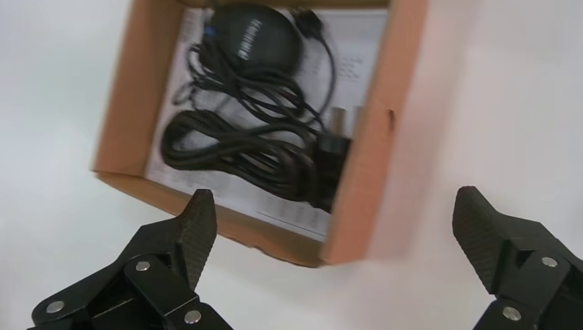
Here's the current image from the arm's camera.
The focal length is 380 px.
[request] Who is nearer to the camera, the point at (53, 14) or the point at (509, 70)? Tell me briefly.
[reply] The point at (509, 70), it seems.
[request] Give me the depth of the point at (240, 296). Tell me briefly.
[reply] Roughly 29.8 cm from the viewpoint.
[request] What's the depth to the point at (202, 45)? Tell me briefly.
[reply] Approximately 30.6 cm.
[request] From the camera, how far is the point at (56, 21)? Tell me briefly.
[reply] It's about 48.3 cm away.
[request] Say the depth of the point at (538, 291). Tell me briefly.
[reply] 8.2 cm from the camera.
